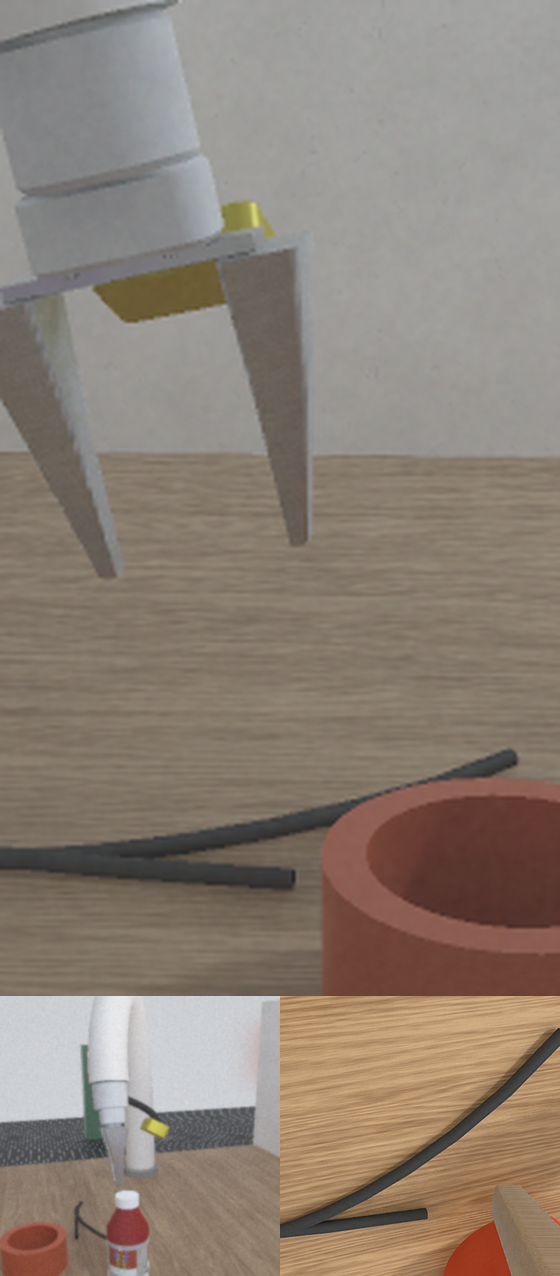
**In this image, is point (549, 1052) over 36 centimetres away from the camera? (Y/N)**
N

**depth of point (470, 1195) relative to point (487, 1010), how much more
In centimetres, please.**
5.3

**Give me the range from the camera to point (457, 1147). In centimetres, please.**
20.8

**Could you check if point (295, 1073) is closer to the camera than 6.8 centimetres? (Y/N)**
N

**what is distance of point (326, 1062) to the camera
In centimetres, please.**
16.3

